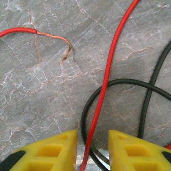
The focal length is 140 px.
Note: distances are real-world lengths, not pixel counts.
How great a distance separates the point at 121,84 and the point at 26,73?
0.243 ft

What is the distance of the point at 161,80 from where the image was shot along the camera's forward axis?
87mm

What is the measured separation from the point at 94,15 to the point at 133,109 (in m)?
0.070

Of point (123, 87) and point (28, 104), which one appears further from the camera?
point (28, 104)

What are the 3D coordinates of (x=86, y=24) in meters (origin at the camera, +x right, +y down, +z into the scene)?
(0.001, -0.043, 0.097)

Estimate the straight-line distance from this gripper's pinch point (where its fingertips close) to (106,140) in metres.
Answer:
0.012

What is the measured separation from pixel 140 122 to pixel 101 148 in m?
0.034

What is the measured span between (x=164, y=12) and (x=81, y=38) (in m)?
0.056

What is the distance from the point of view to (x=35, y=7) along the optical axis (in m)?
0.107

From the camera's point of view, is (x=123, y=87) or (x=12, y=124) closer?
(x=123, y=87)

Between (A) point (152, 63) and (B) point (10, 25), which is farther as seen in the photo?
(B) point (10, 25)

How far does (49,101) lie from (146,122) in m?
0.072

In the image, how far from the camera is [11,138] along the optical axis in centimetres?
12.1

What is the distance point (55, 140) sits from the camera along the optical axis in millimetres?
76

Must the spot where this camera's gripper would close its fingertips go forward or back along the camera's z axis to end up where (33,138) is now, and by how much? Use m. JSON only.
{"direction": "forward", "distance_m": 0.021}

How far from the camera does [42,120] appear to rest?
0.112 meters

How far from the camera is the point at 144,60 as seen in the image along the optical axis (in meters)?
0.089

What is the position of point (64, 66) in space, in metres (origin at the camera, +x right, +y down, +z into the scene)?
(-0.015, -0.014, 0.104)

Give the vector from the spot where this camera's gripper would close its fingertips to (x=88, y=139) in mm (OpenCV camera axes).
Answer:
(-4, 4, 5)

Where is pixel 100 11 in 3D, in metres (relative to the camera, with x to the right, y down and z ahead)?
(0.010, -0.051, 0.094)

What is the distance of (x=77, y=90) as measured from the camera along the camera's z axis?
102 mm

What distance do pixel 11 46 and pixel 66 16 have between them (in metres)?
0.051

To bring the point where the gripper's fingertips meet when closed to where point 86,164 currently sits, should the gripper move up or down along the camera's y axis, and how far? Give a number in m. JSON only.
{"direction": "down", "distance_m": 0.023}

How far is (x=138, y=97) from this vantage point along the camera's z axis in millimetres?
91

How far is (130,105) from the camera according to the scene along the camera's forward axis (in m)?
0.093
